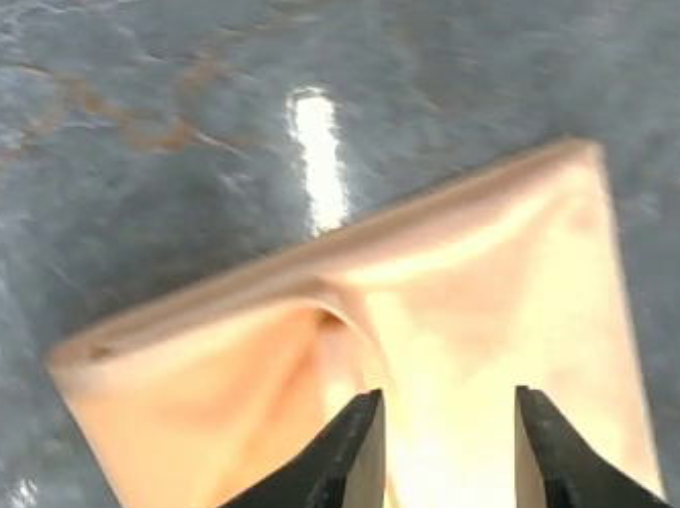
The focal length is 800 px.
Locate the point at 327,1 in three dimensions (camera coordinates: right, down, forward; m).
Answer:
(-0.002, -0.065, 0.215)

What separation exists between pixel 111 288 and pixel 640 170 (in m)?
0.166

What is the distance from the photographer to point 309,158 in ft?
0.734

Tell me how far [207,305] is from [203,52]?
0.208 feet

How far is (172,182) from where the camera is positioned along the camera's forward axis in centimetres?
21.6

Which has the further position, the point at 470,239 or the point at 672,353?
the point at 672,353

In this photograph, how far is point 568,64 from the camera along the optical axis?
0.238 meters

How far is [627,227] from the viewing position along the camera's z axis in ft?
0.851

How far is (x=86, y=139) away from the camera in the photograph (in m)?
0.207

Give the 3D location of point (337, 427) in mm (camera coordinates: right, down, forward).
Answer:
(0, 27, 123)

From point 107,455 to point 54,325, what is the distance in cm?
3.6

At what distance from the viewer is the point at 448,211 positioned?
0.756ft

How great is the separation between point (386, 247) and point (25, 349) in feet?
0.319

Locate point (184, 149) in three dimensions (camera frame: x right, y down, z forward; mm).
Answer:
(-39, -26, 214)

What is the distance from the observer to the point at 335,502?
0.305ft

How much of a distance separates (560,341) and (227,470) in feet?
0.380

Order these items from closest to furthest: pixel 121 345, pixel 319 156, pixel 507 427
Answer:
pixel 121 345 < pixel 319 156 < pixel 507 427

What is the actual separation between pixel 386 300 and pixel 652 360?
0.374 feet

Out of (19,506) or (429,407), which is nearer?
(19,506)

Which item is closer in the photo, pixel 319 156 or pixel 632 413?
pixel 319 156

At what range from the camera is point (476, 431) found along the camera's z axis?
262 mm

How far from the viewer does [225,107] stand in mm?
214

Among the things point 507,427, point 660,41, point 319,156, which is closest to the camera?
point 319,156
